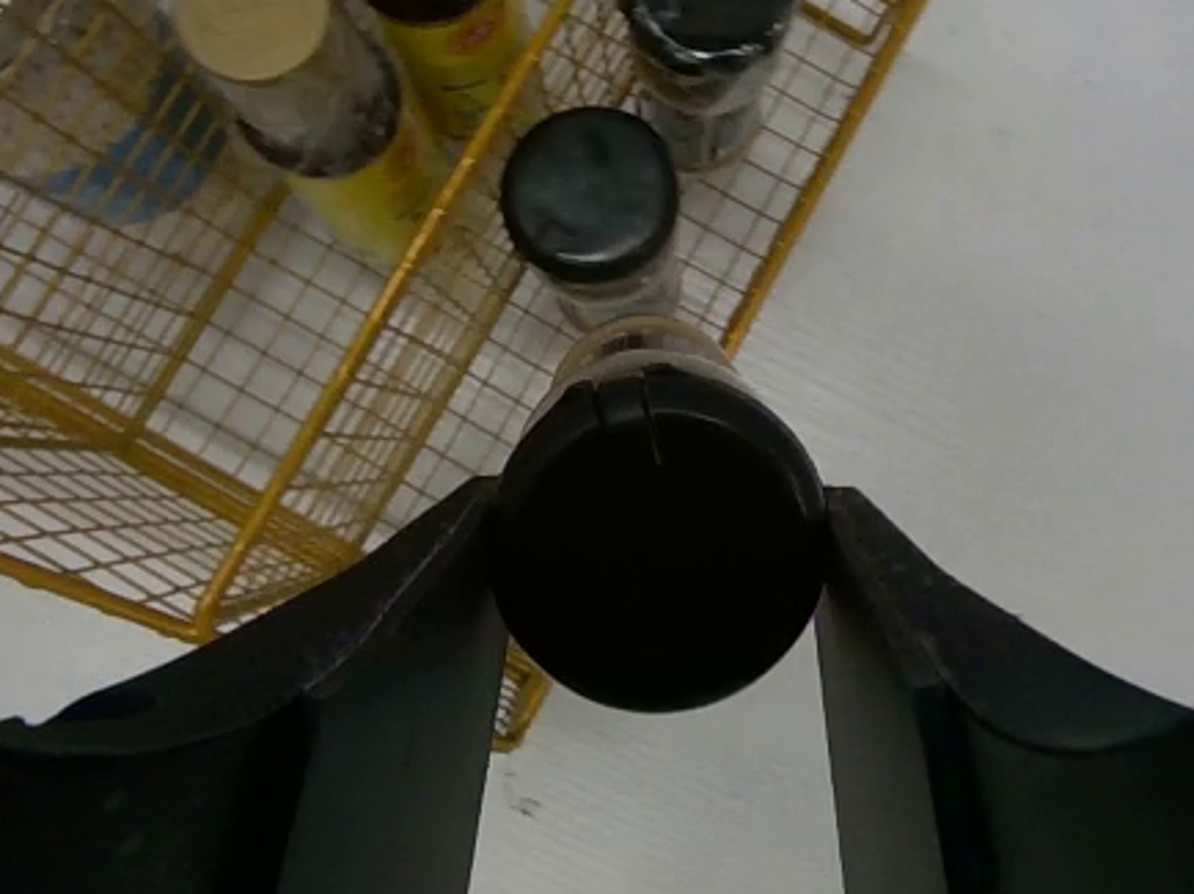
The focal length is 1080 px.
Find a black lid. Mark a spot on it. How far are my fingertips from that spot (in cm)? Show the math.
Where the fingertips would meet: at (667, 506), depth ≈ 14.9 cm
Black lid: at (658, 502), depth ≈ 12.6 cm
Ahead = object depth - fingertip depth = 12.6 - 14.9 = -2.3 cm
Right of the fingertips ≈ 0.0 cm
Down from the fingertips ≈ -0.3 cm
Distance = √(ahead² + right² + down²) = √((-2.3)² + 0.0² + (-0.3)²) = 2.3 cm
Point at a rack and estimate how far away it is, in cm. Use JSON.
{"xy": [163, 419], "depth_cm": 36.4}
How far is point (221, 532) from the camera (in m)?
0.36
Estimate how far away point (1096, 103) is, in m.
0.41
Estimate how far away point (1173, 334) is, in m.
0.40
